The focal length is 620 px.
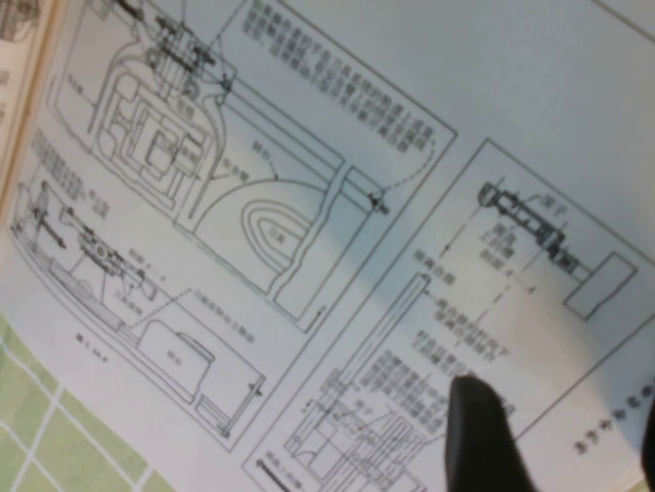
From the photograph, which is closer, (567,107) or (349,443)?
(567,107)

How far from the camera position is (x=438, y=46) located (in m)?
0.127

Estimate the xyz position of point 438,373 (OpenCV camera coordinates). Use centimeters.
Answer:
(2.7, 2.7, 14.8)

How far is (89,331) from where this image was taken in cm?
20.0

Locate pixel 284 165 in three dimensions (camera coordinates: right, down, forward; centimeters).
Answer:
(-1.0, -2.3, 15.1)

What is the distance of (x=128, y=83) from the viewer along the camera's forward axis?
0.165 meters

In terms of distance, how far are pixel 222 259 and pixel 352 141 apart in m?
0.051

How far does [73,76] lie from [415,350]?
0.390 ft

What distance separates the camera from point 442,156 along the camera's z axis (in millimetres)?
133

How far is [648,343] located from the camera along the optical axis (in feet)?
0.410

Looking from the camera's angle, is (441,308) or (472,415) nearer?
(472,415)

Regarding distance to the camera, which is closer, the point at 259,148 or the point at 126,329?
the point at 259,148

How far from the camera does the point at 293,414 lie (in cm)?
17.3

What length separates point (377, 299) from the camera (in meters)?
0.150

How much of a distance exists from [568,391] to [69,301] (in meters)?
0.151

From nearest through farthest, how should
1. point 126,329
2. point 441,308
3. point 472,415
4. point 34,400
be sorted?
point 472,415, point 441,308, point 126,329, point 34,400

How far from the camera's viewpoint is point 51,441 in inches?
10.09

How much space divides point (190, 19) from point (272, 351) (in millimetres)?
87

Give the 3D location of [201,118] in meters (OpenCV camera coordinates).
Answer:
(-0.031, -0.036, 0.158)

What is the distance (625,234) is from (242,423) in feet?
0.378

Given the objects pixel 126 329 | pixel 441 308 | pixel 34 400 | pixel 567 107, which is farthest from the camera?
pixel 34 400

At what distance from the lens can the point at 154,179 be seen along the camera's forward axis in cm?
17.0

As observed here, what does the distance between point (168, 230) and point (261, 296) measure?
0.033 m
